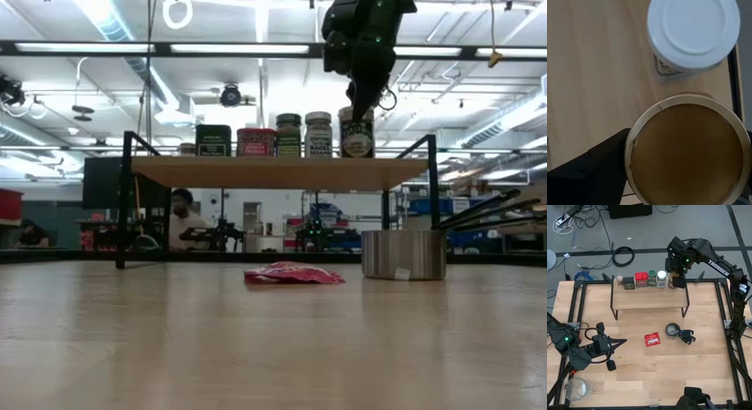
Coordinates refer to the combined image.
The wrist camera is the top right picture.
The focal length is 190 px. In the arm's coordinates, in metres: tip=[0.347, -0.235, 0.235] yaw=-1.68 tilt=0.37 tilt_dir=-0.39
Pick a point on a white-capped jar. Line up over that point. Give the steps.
White-capped jar: pixel (693, 31)
Spot straight below the gripper: (684, 135)
Error right in the picture ~ -0.001 m
Error up in the picture ~ 0.052 m
Picture right, in the arm's axes = (cos(yaw), sin(yaw)) = (cos(-1.68), sin(-1.68)) = (-0.109, -0.994)
Picture up, in the arm's axes = (-sin(yaw), cos(yaw)) = (0.994, -0.109)
Move = error right * picture right + error up * picture up = -0.001 * (-0.109, -0.994) + 0.052 * (0.994, -0.109) = (0.052, -0.005) m
New position = tip + move = (0.347, -0.235) + (0.052, -0.005) = (0.399, -0.240) m
Distance to move = sqrt(0.052**2 + (-0.005)**2) = 0.052 m
Lined up before the move (within 0.02 m)? 0.052 >= 0.02, so no
